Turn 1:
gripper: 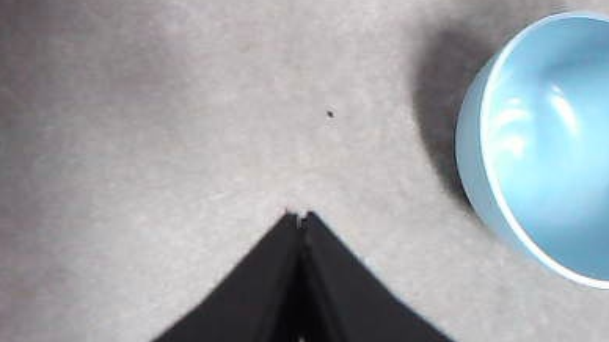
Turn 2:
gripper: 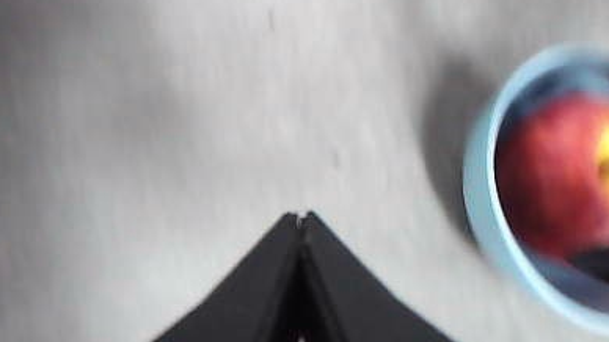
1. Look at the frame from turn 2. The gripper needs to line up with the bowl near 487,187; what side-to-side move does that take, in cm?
7.8 centimetres right.
